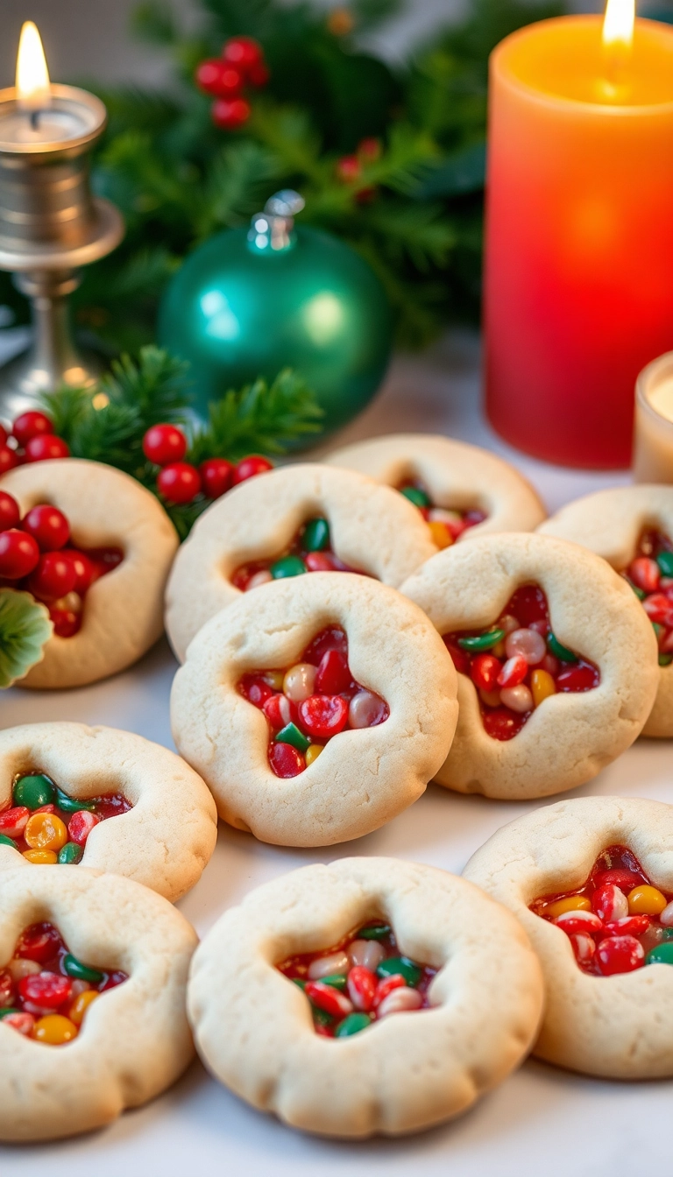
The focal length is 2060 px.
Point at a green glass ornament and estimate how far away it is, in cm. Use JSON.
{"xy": [280, 312], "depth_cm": 56.8}
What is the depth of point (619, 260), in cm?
54.9
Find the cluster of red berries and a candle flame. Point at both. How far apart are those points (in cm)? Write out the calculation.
Cluster of red berries: at (187, 475), depth ≈ 53.3 cm
Candle flame: at (31, 71), depth ≈ 56.2 cm
Offset across the image ≈ 12.0 cm
Depth offset = 56.2 − 53.3 = 2.9 cm
Straight-line distance = √(offset across the image² + depth offset²) = √(12.0² + 2.9²) = 12.3 cm
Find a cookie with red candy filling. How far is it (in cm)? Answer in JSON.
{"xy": [400, 1032], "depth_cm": 41.5}
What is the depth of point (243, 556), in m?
0.517
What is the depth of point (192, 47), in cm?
62.9
